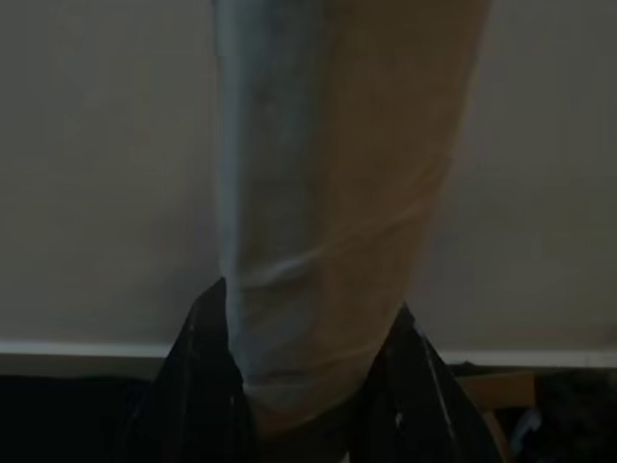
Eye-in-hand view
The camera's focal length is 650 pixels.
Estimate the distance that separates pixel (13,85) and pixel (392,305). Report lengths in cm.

37.3cm.

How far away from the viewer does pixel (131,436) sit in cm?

6.7cm.

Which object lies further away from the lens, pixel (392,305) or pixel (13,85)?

Pixel (13,85).

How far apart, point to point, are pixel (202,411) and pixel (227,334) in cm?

1.1cm.

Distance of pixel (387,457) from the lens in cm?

6.9cm.

